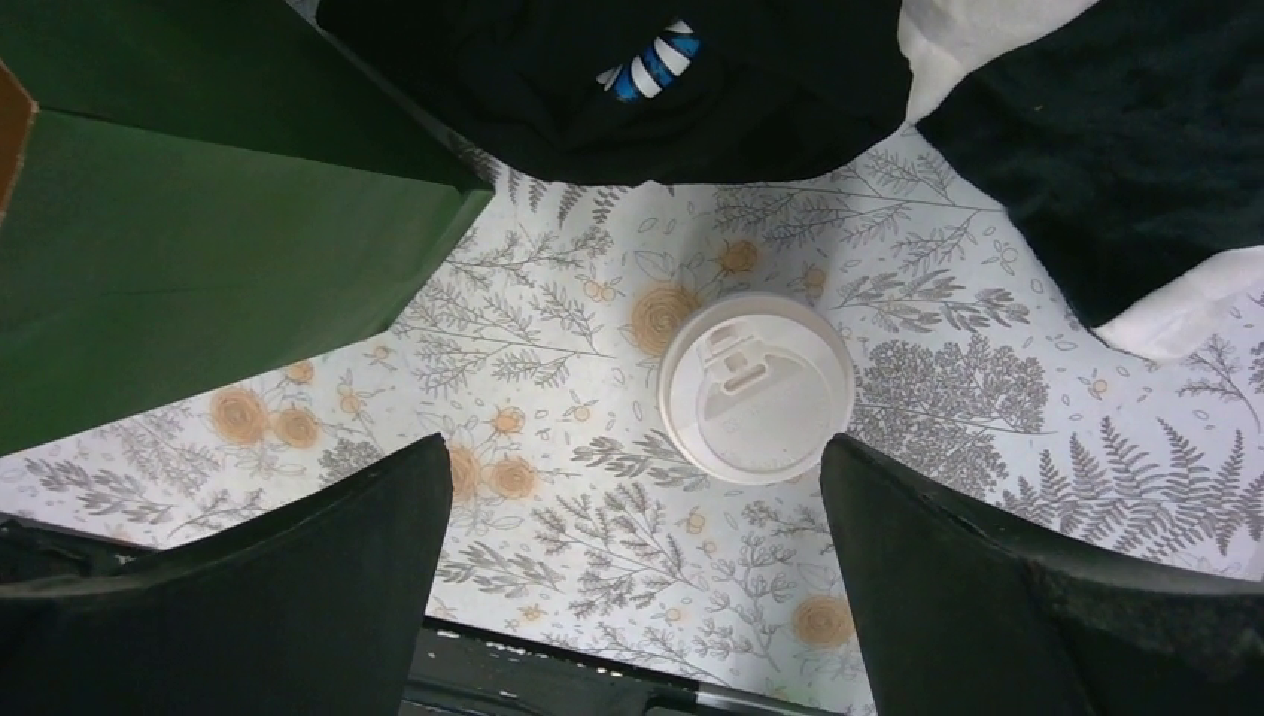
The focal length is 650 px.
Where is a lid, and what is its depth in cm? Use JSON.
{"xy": [756, 379], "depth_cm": 28.4}
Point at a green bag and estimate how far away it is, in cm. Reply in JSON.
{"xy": [239, 208], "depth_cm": 17.6}
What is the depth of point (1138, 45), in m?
0.234
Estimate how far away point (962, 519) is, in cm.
9.1
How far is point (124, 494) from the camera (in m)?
0.445
